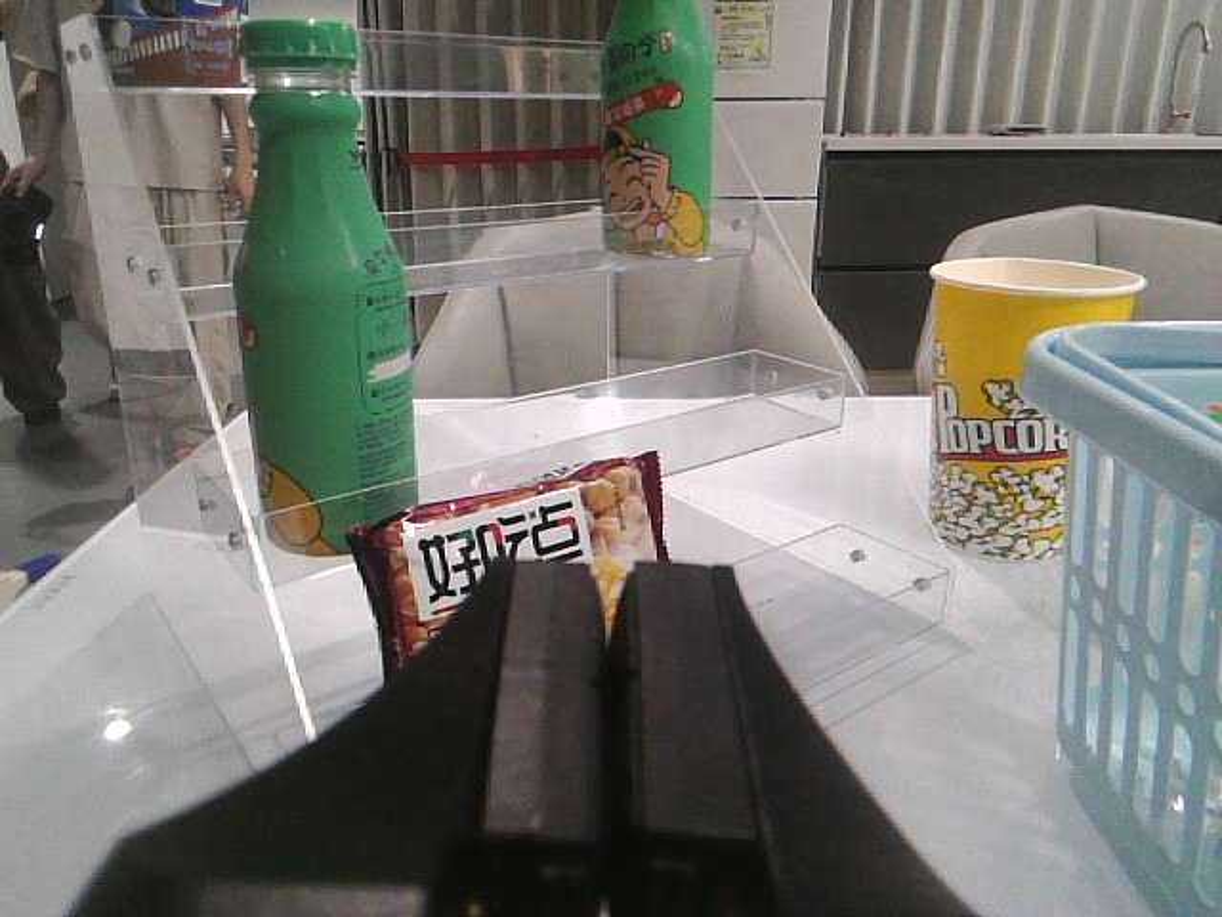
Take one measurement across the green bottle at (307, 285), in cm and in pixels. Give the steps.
Actual span ≈ 6.4 cm
Endpoints: (233, 293), (404, 275)
Span in pixels = √((404 − 233)² + (293 − 275)²) = 172 px
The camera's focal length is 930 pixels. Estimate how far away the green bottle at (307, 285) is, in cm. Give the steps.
Depth = focal length × actual span / span in pixels = 930 × 6.4 / 172 = 34.6 cm
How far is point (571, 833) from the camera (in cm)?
7.2
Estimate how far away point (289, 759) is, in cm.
7.3
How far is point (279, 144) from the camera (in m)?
0.344
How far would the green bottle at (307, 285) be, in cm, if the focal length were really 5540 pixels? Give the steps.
Depth = focal length × actual span / span in pixels = 5540 × 6.4 / 172 = 206.1 cm
